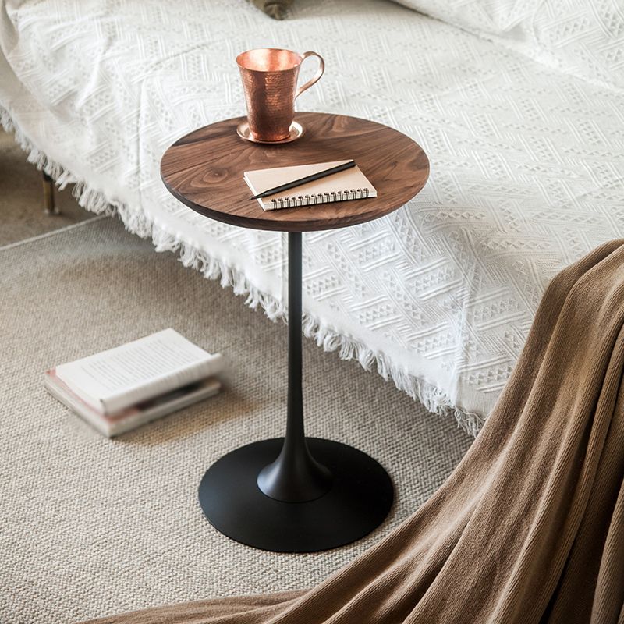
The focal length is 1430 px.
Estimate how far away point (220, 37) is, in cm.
241.7
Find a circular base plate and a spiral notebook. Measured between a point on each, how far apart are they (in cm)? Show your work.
Circular base plate: at (296, 519), depth ≈ 196.2 cm
Spiral notebook: at (313, 189), depth ≈ 173.7 cm
Offset in the image plane ≈ 43.4 cm
Depth offset = 196.2 - 173.7 = 22.5 cm
Total distance = sqrt(offset in the image plane^2 + depth offset^2) = sqrt(43.4^2 + 22.5^2) = 48.9 cm
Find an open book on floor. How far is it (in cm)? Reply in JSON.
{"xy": [136, 381], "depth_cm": 218.6}
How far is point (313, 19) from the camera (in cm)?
252.0
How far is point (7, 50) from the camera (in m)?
2.534
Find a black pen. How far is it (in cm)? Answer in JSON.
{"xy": [305, 179], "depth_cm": 175.2}
